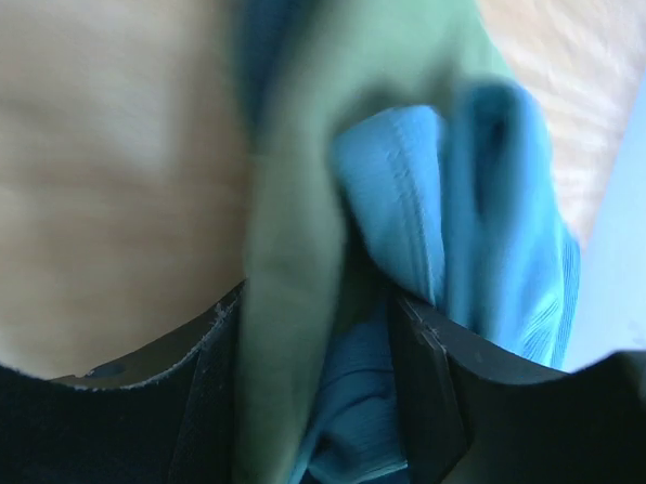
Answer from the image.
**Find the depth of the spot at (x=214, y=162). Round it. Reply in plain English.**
About 5 inches from the camera.

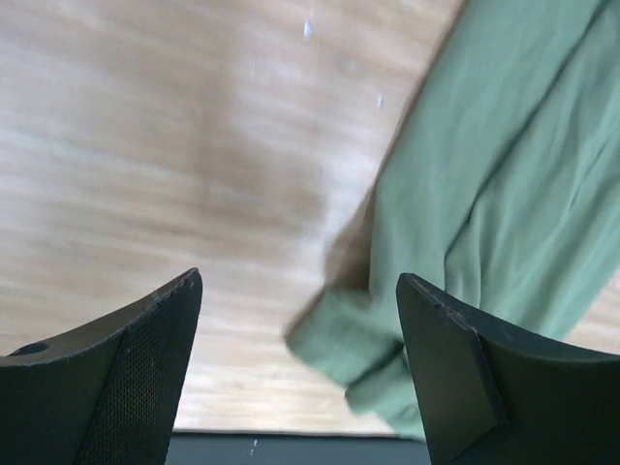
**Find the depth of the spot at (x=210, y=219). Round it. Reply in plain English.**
About 7 inches from the camera.

